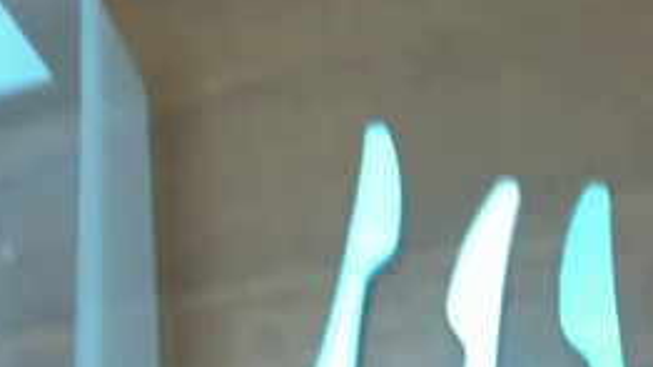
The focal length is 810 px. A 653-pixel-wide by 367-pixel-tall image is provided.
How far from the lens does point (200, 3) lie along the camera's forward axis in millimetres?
476

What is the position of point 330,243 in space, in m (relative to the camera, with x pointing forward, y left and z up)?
(0.378, -0.001, -0.027)

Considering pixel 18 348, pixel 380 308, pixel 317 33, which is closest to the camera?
pixel 380 308

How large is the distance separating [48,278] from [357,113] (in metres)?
0.176

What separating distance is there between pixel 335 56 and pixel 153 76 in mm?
105

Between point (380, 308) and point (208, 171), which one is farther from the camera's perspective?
point (208, 171)

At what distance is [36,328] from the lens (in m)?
0.389

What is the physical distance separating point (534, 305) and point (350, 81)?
0.151 metres

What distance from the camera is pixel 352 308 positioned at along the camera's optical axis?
1.180ft

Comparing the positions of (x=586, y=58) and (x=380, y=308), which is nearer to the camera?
(x=380, y=308)

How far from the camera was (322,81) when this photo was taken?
16.80 inches

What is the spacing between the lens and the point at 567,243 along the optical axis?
354 millimetres

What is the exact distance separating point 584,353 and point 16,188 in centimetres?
29.9

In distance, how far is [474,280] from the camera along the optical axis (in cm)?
35.4

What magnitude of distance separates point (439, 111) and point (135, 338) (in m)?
0.181

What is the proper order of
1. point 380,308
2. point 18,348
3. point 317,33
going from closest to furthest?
point 380,308, point 18,348, point 317,33

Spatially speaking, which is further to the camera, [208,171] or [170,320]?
[208,171]

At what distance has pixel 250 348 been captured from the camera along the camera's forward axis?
0.361m

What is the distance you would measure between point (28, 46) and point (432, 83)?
8.30 inches

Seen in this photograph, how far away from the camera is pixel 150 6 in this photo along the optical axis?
1.587ft

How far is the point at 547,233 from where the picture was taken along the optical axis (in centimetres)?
35.8

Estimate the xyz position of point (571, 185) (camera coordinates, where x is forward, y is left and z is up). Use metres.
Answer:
(0.367, -0.110, -0.001)

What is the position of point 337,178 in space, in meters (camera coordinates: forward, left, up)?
(0.395, -0.005, 0.003)
